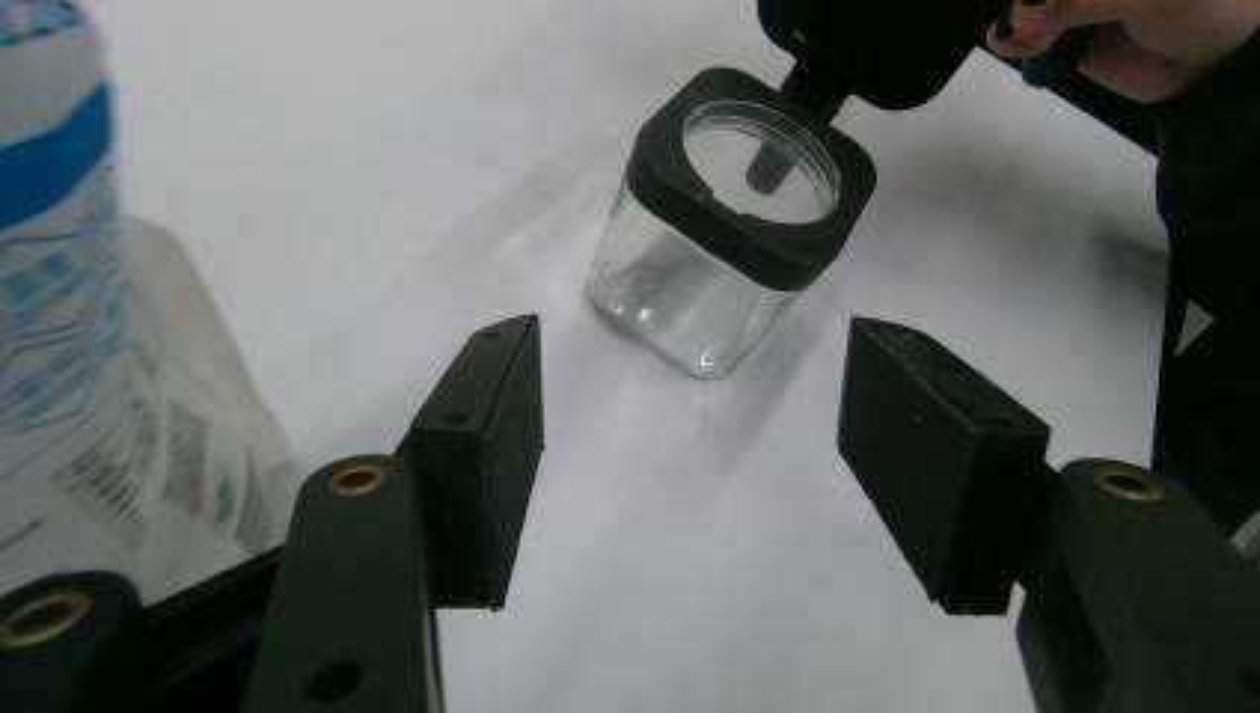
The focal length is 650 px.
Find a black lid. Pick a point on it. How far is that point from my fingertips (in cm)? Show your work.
Where the fingertips would meet: at (687, 368), depth ≈ 11.2 cm
Black lid: at (780, 254), depth ≈ 19.2 cm
Ahead = object depth - fingertip depth = 19.2 - 11.2 = 8.0 cm
Right of the fingertips ≈ 3.5 cm
Down from the fingertips ≈ -3.3 cm
Distance = √(ahead² + right² + down²) = √(8.0² + 3.5² + (-3.3)²) = 9.3 cm
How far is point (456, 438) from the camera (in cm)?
7.3
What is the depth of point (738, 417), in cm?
25.5
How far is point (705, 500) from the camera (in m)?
0.234
